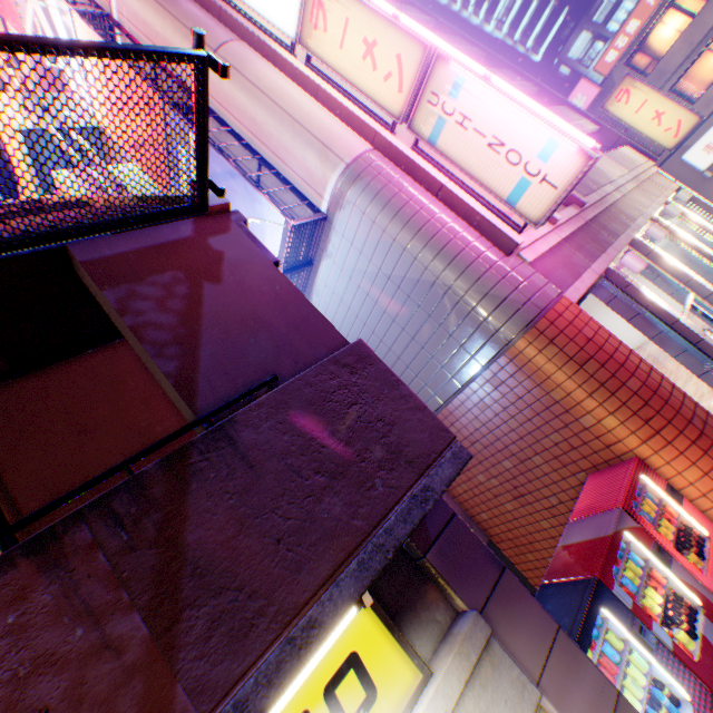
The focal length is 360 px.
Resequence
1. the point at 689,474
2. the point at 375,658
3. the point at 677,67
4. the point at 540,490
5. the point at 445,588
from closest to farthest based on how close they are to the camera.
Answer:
the point at 375,658
the point at 445,588
the point at 689,474
the point at 540,490
the point at 677,67

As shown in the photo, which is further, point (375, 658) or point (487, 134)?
point (487, 134)

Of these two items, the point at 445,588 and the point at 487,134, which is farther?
the point at 487,134

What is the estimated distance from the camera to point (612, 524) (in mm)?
4500

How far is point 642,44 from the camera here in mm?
20641

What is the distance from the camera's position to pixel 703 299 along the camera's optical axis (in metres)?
9.02

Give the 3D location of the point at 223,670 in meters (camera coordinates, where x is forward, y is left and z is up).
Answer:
(1.52, 0.57, -1.33)

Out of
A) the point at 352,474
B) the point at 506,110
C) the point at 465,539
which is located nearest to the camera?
the point at 352,474

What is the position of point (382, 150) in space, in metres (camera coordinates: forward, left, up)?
(7.01, -0.51, 4.04)

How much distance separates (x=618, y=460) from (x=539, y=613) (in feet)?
12.1

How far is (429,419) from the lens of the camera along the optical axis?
2.63m

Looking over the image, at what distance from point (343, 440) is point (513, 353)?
4655mm

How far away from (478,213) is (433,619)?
5.96 metres

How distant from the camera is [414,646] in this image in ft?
8.91

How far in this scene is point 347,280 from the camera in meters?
8.01

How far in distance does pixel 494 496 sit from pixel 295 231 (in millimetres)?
7096

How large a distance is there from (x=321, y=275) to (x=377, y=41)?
15.4 ft

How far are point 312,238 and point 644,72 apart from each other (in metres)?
26.4

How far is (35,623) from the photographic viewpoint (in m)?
1.42

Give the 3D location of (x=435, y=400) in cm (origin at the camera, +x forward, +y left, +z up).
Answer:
(778, -171, -96)

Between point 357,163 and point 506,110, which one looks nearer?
point 506,110

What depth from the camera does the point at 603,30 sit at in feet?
132

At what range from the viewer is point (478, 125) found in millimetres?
6430
